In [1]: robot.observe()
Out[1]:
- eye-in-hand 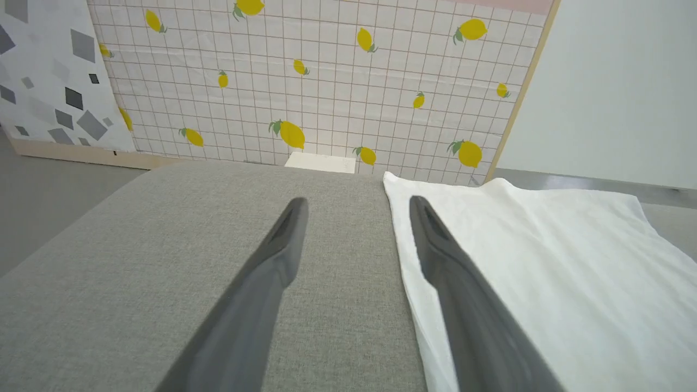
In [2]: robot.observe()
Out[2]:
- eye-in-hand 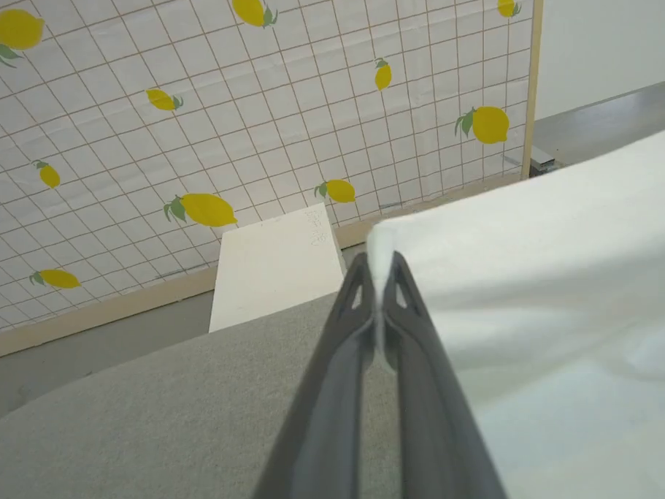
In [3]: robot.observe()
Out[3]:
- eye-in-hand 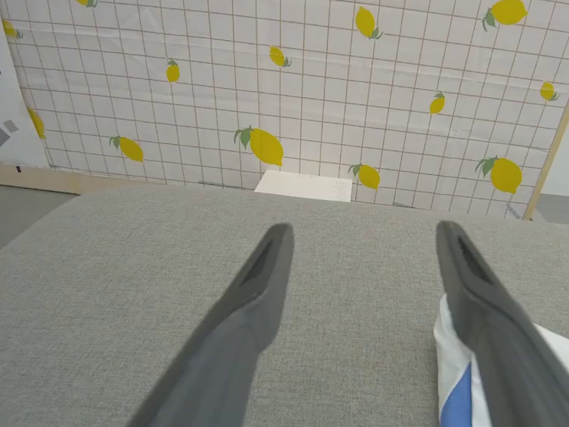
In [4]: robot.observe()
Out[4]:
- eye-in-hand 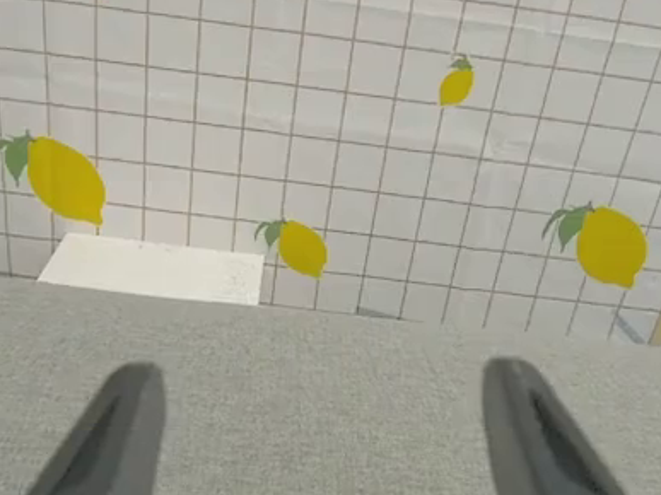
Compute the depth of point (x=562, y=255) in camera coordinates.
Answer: 0.965 m
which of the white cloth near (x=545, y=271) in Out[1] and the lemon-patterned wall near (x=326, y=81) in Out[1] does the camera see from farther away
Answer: the lemon-patterned wall
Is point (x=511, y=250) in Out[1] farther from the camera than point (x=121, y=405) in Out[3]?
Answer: yes
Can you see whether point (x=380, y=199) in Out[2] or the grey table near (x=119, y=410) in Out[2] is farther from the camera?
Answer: point (x=380, y=199) in Out[2]
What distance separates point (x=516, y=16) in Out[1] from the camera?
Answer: 0.692 m
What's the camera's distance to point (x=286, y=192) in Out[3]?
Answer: 0.909 m
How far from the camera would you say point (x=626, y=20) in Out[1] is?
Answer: 0.794 m
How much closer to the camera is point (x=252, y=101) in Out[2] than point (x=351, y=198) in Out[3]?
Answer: 0.358 m
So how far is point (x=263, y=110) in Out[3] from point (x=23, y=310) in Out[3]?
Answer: 0.706 m
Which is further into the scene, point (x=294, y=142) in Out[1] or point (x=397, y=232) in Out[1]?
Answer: point (x=294, y=142) in Out[1]
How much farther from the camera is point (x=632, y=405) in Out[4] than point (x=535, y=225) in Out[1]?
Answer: 0.056 m
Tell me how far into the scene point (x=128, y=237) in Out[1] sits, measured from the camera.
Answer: 0.264 m
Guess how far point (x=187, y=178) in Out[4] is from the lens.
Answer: 0.917 m
